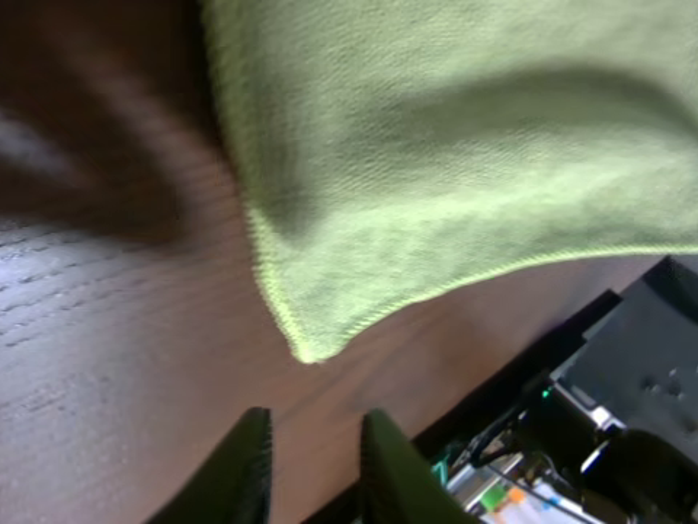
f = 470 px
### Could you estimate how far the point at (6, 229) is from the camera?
About 6.8 centimeters

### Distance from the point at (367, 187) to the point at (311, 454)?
About 18.9 centimeters

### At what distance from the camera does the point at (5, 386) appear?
About 8.7 centimeters

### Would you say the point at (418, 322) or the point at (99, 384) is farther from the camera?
The point at (418, 322)

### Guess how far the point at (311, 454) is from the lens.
About 25.1 centimeters

